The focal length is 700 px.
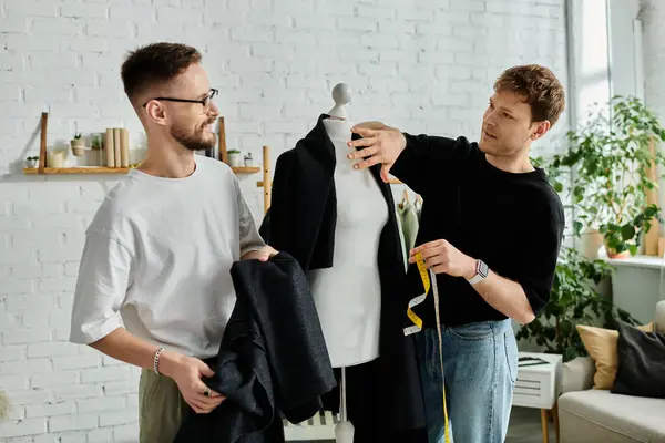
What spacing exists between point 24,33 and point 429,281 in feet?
9.60

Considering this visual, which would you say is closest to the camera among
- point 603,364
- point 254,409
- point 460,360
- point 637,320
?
point 254,409

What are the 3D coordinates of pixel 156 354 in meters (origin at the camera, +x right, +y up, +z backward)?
(-0.39, -0.30, -1.56)

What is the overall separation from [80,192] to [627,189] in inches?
134

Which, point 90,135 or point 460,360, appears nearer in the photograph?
point 460,360

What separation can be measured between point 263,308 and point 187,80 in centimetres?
58

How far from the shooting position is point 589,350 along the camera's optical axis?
379 centimetres

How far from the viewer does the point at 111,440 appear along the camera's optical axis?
3924mm

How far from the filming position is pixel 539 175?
80.5 inches

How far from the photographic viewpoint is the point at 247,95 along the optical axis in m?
4.14

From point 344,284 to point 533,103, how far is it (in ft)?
2.44

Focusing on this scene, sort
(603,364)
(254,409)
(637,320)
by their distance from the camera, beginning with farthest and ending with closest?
(637,320)
(603,364)
(254,409)

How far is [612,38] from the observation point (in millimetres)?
4859

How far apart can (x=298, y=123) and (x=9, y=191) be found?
167cm

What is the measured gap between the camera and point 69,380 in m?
3.86

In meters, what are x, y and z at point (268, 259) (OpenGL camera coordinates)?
(-0.16, -0.09, -1.73)

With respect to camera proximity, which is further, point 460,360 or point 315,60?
point 315,60

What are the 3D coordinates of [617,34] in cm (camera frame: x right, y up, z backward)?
(199, 130, -485)

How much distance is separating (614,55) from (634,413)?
2.65 metres

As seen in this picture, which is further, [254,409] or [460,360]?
[460,360]

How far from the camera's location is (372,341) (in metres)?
1.91

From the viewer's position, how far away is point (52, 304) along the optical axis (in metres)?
3.83

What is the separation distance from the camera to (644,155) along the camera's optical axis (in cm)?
446
